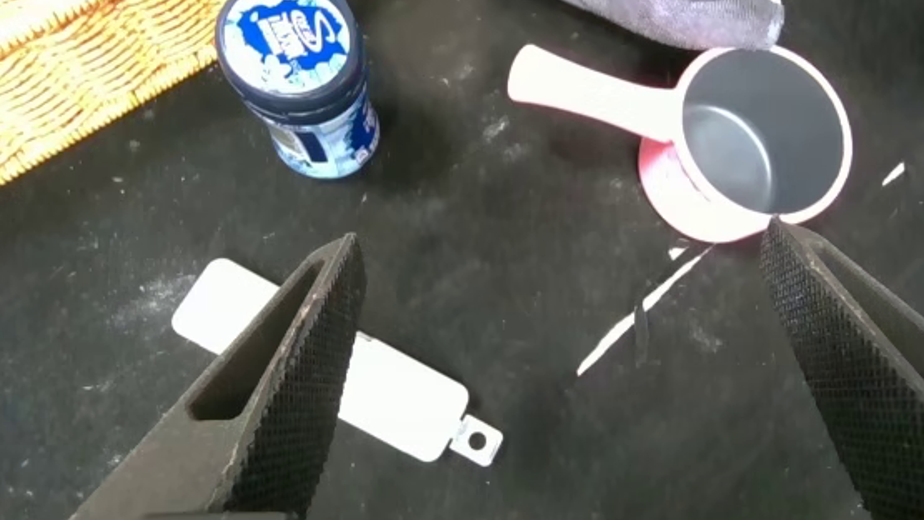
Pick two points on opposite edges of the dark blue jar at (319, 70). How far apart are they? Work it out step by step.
Physical span ≈ 4.5 cm
Edges: (244, 101), (366, 52)
Apparent span = √((366 - 244)² + (101 - 52)²) = 131 px
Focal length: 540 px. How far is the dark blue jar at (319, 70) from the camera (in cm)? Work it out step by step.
Depth = focal length × physical span / apparent span = 540 × 4.5 / 131 = 18.5 cm
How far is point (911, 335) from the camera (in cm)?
8.5
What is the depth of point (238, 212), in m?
0.246
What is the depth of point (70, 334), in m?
0.225
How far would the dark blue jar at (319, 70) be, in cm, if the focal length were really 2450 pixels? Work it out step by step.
Depth = focal length × physical span / apparent span = 2450 × 4.5 / 131 = 84.2 cm
